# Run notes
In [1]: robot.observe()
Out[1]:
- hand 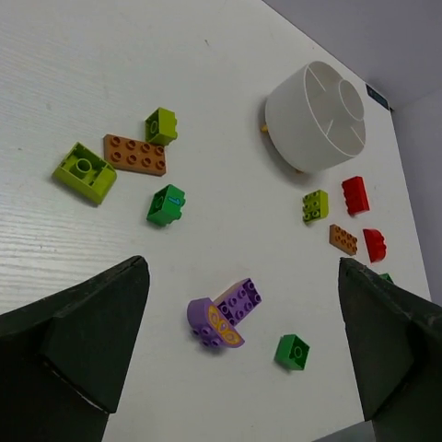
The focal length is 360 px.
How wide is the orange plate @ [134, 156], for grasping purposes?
3.3 cm
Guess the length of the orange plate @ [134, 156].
6.2 cm
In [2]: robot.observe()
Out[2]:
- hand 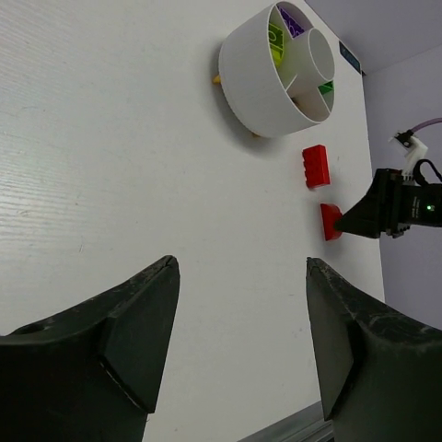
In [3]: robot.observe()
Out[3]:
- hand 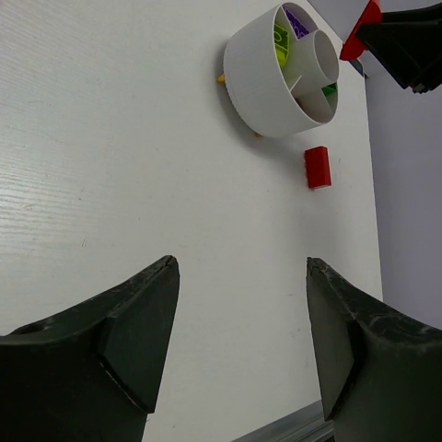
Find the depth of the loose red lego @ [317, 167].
57.9 cm
